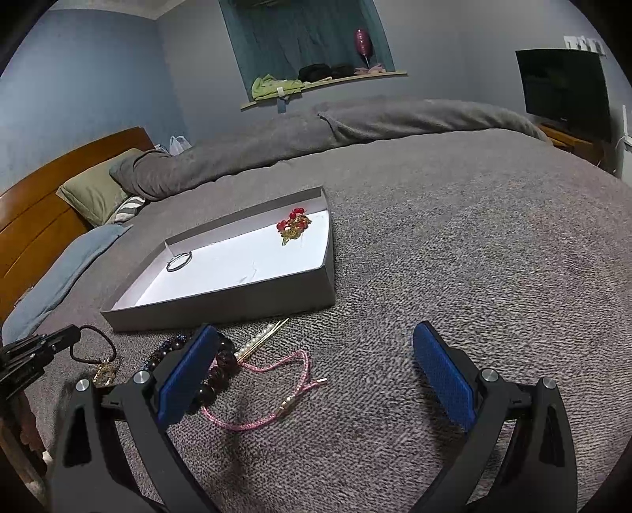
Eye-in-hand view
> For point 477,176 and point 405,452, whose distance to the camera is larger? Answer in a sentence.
The farther one is point 477,176.
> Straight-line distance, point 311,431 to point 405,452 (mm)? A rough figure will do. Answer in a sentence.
The distance is about 51 millimeters.
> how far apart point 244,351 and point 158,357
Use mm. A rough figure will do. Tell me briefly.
About 85 millimeters, straight-line.
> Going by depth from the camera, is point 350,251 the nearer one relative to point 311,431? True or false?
False
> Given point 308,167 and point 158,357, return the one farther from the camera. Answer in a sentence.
The farther one is point 308,167.
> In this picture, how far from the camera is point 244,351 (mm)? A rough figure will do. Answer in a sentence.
Its depth is about 162 millimeters.
